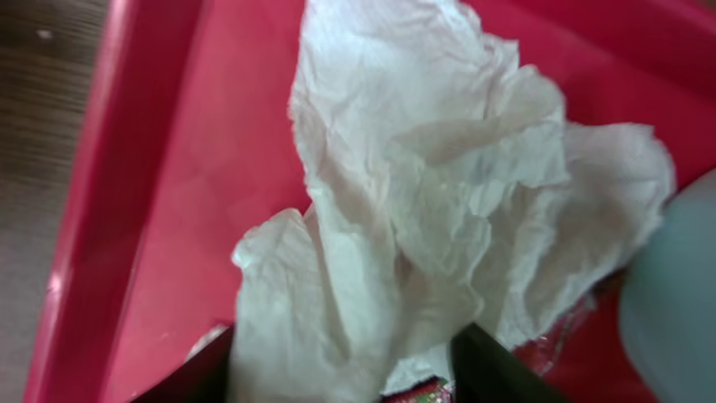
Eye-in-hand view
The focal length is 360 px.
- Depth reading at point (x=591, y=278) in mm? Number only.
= 105
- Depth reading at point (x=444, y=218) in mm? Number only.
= 87
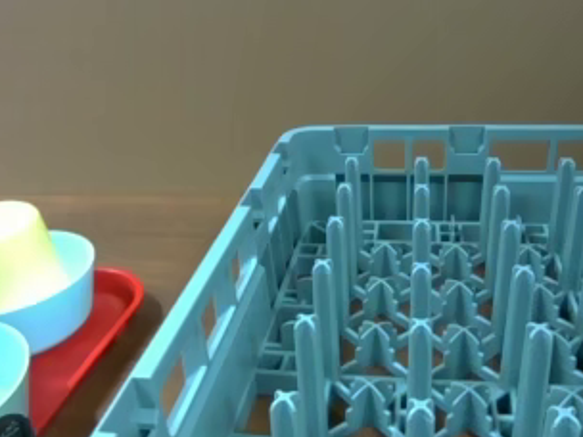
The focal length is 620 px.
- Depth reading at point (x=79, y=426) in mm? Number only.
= 362
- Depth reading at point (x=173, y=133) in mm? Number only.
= 626
